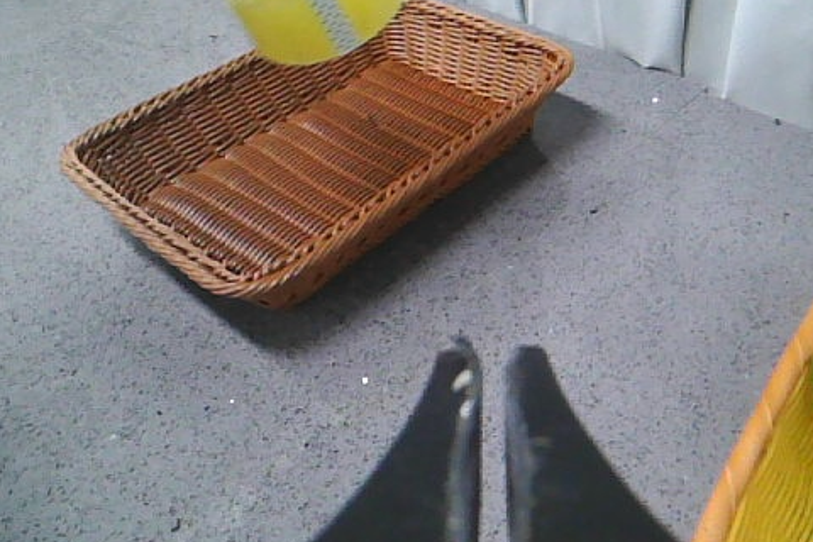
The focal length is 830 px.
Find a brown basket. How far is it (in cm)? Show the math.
Pixel: (261, 173)
Edge pixels: (142, 240), (551, 44)
Size in pixels = sqrt((551 - 142)^2 + (240 - 44)^2) = 454 px
Actual size: about 33.6 cm
Depth = focal length * actual size / size in pixels = 830 * 33.6 / 454 = 61.4 cm
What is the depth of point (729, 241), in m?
0.58
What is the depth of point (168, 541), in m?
0.43
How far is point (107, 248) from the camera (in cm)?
61.2
